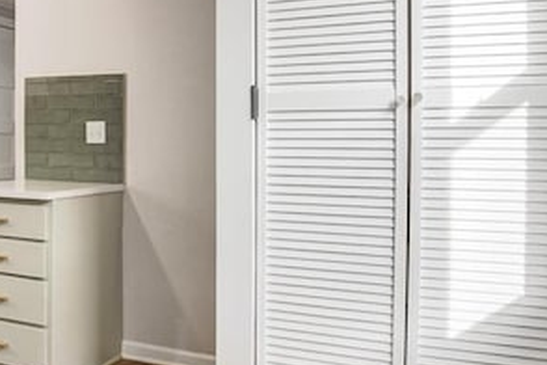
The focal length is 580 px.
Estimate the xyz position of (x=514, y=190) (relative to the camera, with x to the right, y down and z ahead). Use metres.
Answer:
(0.64, 0.02, 1.69)

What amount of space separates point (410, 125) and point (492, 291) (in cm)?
51

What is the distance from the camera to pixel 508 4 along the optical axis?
1663mm

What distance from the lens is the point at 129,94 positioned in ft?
9.63

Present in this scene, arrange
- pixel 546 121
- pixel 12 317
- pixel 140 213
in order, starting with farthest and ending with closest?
pixel 140 213
pixel 12 317
pixel 546 121

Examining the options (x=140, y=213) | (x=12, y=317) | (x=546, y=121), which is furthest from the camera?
(x=140, y=213)

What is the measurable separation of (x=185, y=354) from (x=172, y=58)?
58.1 inches

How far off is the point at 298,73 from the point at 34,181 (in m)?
1.89

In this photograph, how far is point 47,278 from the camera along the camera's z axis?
7.92 ft

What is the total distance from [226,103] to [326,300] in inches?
27.0

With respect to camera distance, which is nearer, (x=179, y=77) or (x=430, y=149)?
(x=430, y=149)

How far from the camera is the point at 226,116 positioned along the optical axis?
185cm

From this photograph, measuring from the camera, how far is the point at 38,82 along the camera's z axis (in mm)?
3091

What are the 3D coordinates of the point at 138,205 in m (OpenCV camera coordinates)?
(-0.70, 0.12, 2.94)

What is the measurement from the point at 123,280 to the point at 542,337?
6.46 ft

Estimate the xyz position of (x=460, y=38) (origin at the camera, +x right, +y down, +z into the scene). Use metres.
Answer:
(0.51, -0.40, 1.69)

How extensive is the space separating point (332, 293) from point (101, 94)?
69.9 inches

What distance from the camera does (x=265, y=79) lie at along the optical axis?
183 centimetres

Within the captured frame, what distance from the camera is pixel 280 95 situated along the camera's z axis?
5.99 ft

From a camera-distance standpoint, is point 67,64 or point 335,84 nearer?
point 335,84

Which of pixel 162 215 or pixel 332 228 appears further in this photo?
pixel 162 215

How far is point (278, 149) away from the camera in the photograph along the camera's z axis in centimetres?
184

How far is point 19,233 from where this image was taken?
2429 millimetres
